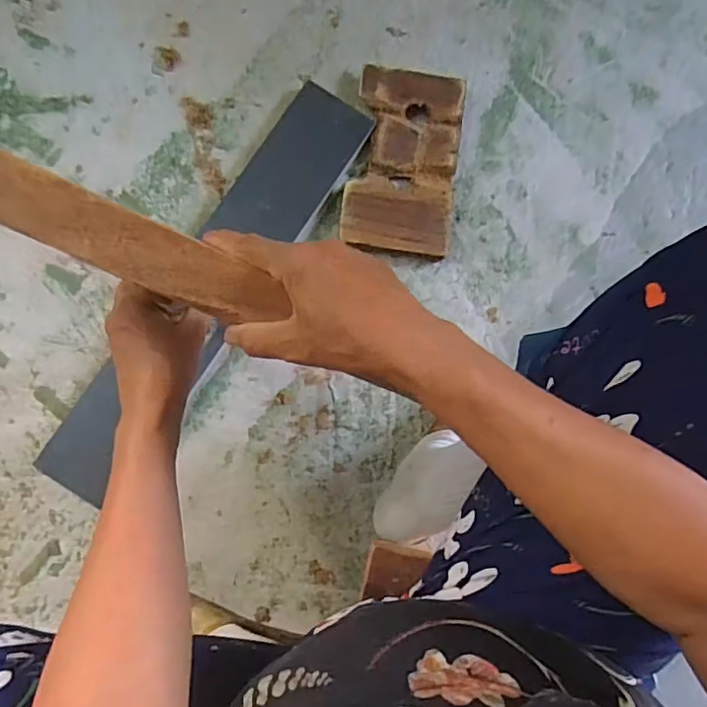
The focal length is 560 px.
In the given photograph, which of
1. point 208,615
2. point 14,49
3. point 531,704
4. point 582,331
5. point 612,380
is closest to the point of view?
point 531,704

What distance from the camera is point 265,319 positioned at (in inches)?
13.09

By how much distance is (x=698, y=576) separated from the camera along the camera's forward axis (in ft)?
0.842

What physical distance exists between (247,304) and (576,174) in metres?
0.500

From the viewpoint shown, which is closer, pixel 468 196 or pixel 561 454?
pixel 561 454

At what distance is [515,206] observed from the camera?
2.148ft

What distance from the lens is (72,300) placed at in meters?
0.609

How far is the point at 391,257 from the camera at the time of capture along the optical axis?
2.084 feet

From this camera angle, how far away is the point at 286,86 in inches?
25.28

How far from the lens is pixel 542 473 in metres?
0.286

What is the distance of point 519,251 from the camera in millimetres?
653

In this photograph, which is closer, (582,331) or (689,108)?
(582,331)

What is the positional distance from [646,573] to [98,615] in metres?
0.292

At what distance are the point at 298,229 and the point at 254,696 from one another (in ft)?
1.493

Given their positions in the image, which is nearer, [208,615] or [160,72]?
[208,615]

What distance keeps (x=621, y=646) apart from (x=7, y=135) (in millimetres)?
749

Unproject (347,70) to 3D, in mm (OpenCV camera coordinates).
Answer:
(-7, -327, 646)

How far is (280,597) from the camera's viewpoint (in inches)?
23.57

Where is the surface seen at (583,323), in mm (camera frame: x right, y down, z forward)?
(154, -20, 375)

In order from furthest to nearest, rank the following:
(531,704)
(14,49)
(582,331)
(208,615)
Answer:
(14,49), (208,615), (582,331), (531,704)

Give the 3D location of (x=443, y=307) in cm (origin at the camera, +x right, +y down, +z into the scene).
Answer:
(10.4, -5.3, 64.4)

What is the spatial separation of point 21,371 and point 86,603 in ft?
1.206

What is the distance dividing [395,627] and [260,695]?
3.33 inches
